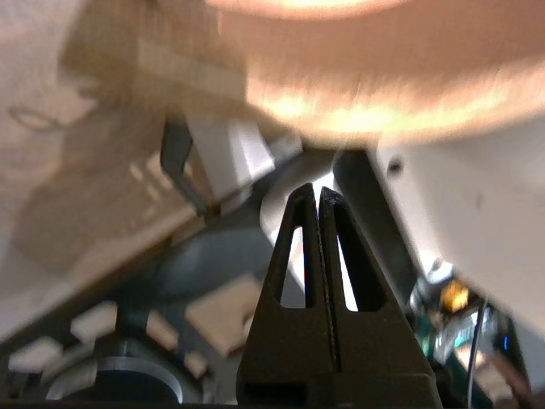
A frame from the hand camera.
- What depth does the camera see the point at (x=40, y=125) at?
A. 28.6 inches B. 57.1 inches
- A
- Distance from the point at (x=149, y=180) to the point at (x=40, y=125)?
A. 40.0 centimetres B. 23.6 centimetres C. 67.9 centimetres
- B
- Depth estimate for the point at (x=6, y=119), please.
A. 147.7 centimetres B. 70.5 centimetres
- B
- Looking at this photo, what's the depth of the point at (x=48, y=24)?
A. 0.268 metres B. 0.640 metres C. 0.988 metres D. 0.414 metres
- B
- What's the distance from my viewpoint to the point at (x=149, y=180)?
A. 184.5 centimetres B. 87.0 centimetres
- B
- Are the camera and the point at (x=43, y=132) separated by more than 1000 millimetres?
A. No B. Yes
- A
